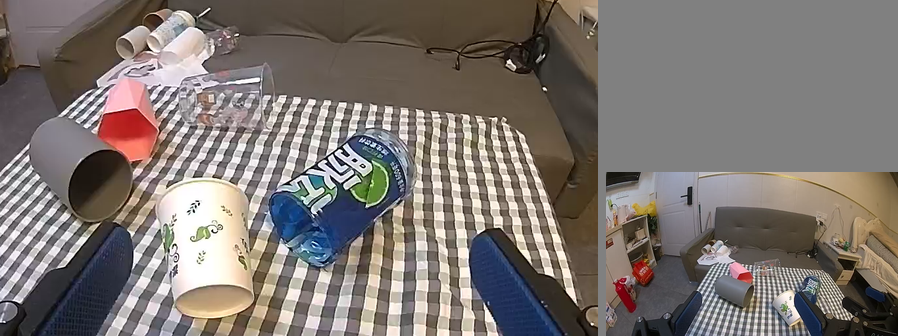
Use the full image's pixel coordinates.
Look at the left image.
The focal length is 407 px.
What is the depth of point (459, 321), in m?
0.243
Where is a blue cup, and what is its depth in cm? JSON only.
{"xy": [343, 195], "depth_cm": 27.3}
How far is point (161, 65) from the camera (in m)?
1.040
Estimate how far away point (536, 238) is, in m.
0.300
